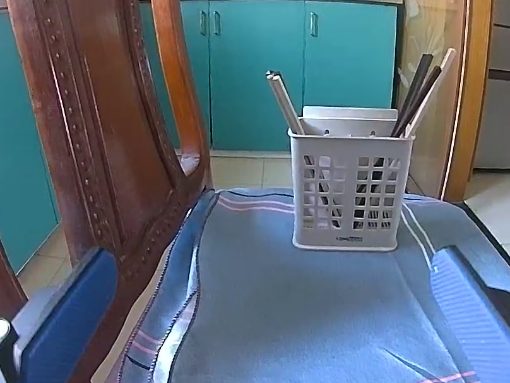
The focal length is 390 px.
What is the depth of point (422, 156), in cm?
140.4
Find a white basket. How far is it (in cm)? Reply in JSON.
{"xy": [349, 180], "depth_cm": 43.3}
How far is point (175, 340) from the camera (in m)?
0.316
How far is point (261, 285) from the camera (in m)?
0.404
